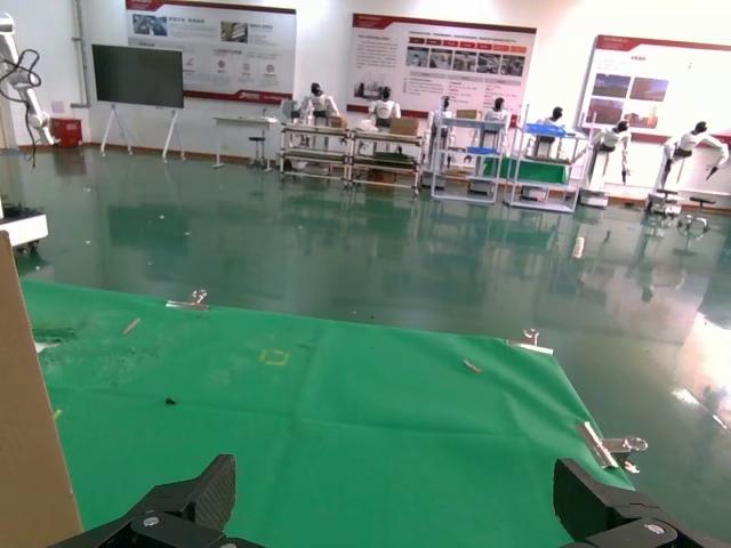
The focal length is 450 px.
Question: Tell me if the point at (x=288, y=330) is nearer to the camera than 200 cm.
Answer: yes

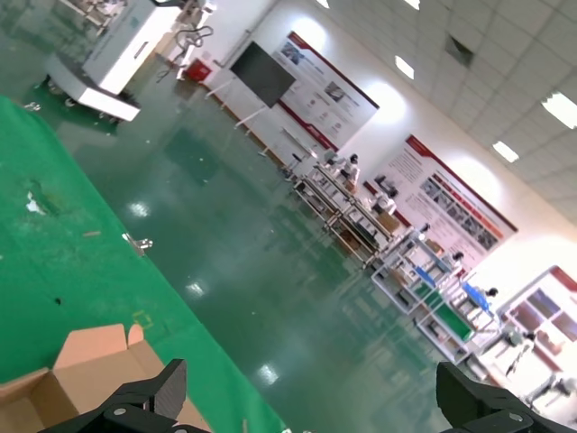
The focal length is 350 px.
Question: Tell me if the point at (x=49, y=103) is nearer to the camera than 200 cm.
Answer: no

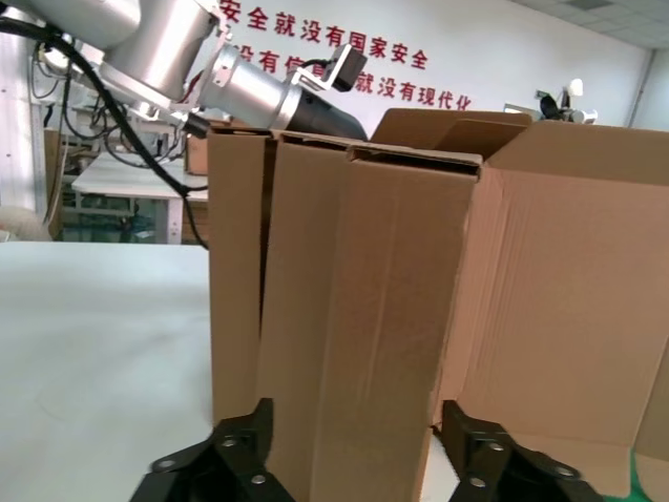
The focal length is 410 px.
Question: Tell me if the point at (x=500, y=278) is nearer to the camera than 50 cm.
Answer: yes

